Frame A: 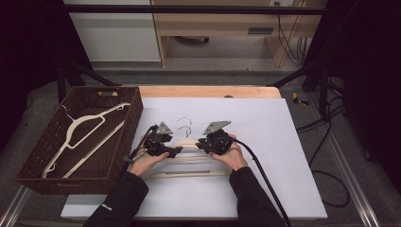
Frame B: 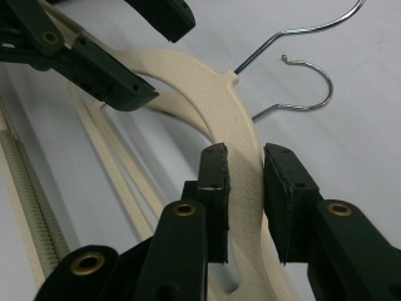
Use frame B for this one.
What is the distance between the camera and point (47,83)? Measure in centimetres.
Roughly 20.6cm
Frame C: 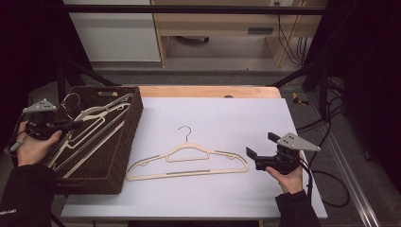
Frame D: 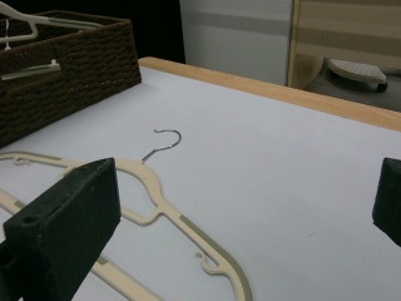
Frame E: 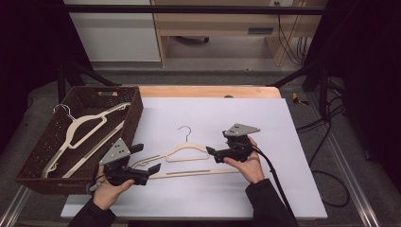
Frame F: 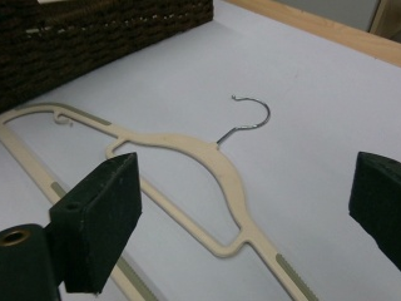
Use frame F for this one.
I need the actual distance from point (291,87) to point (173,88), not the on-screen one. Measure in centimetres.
Roughly 13.5cm
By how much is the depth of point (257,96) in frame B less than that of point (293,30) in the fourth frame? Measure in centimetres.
120.0cm
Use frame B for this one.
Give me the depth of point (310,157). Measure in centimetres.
Roughly 15.9cm
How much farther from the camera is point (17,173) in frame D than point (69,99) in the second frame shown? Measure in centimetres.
17.4cm
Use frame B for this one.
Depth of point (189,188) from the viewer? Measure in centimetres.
Roughly 8.2cm
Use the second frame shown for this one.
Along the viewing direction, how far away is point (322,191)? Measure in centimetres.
Roughly 14.7cm
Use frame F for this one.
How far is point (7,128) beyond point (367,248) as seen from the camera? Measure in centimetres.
Roughly 11.9cm
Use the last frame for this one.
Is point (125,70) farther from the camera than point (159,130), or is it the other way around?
Point (125,70)
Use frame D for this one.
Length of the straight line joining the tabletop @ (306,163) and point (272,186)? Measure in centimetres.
Roughly 5.8cm
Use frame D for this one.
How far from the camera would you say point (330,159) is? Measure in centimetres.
Roughly 32.4cm
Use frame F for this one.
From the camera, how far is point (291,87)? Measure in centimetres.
Roughly 30.0cm
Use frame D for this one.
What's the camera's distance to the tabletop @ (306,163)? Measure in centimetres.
Roughly 32.4cm
